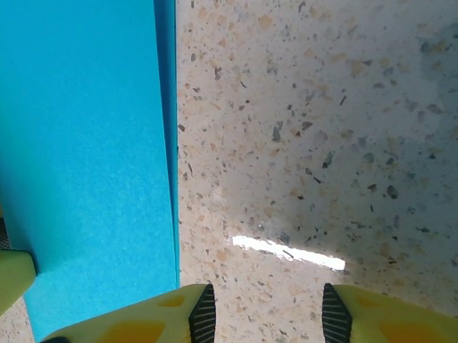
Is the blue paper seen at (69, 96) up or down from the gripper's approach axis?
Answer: up
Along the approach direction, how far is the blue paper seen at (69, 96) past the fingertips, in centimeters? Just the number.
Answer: 5.7
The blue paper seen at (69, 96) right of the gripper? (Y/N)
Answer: N.
